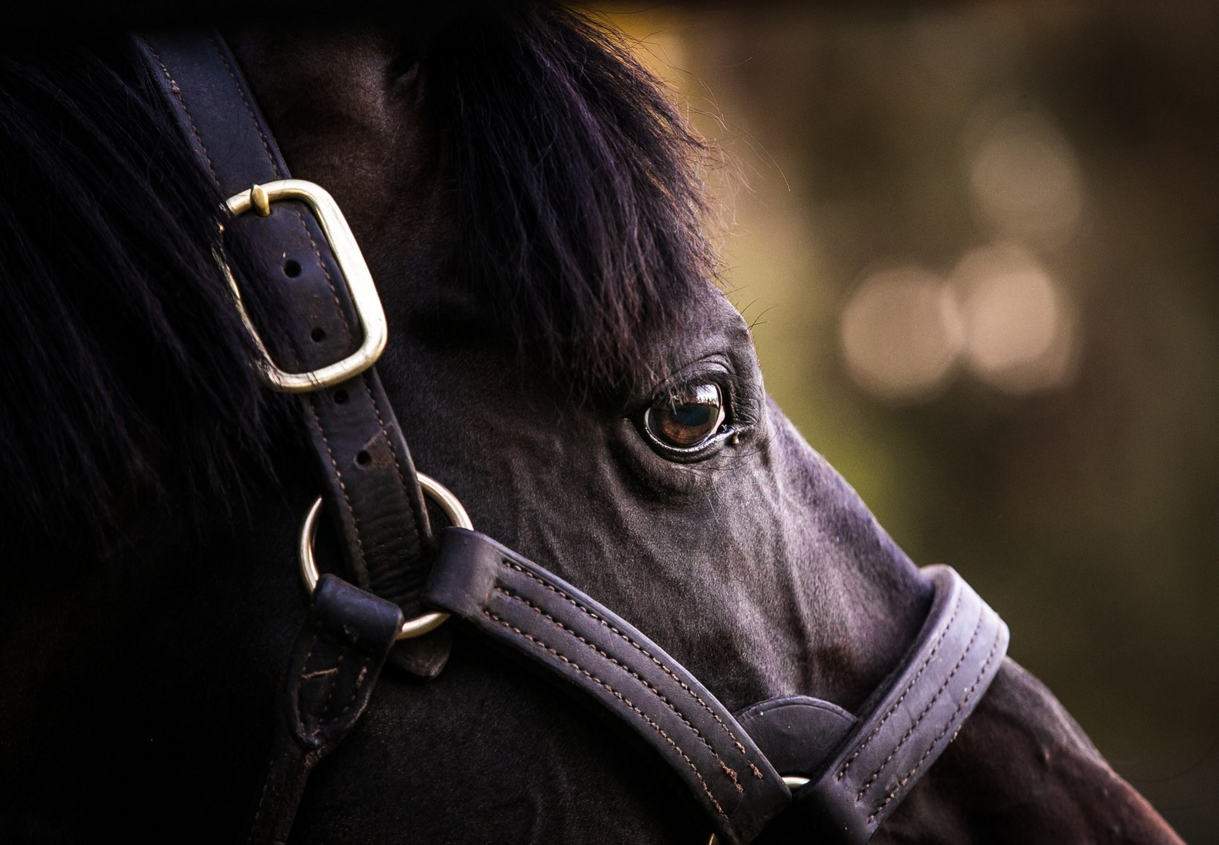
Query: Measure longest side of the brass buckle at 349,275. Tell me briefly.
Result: Looks like 2.2 inches.
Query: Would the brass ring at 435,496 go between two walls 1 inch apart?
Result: no
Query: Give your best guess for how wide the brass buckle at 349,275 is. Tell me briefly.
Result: Maybe 1.4 inches.
